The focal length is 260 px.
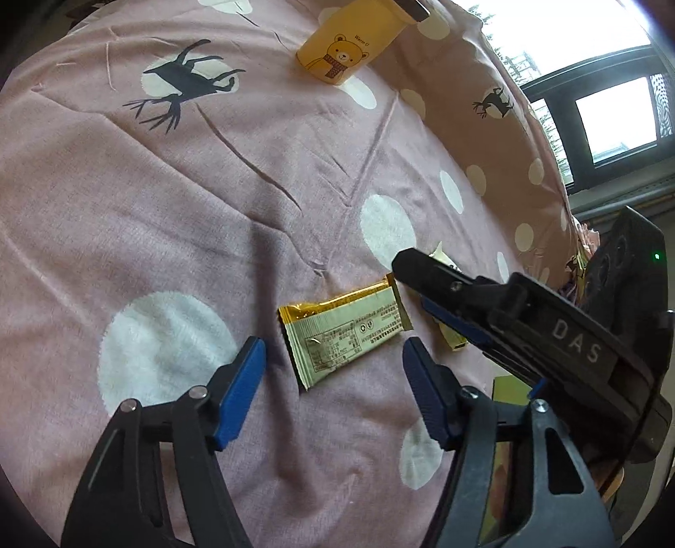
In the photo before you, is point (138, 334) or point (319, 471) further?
point (319, 471)

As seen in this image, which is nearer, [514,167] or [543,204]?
[514,167]

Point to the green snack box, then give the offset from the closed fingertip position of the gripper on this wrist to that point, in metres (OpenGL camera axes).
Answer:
(511,387), offset (0.223, -0.110, -0.126)

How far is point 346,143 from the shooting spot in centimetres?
20.1

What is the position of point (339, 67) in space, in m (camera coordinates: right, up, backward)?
(0.001, 0.211, -0.200)

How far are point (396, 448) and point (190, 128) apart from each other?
0.242 meters

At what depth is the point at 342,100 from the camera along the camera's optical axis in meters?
0.217

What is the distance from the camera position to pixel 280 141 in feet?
0.500

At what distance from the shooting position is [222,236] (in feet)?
0.380

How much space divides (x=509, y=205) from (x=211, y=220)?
593 millimetres

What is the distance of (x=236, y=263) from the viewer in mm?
118

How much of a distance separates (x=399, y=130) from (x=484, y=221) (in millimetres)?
243

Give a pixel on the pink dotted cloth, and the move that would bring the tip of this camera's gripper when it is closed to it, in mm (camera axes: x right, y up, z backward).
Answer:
(190, 219), offset (-70, 61, 25)

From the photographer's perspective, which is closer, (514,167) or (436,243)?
(436,243)

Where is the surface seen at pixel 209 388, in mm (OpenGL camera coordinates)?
(-44, -39, -75)

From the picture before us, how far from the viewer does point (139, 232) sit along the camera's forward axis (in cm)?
8.8

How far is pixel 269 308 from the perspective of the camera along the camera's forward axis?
0.122 metres

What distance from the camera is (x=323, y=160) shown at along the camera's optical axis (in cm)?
17.6

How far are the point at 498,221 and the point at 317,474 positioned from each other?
559mm
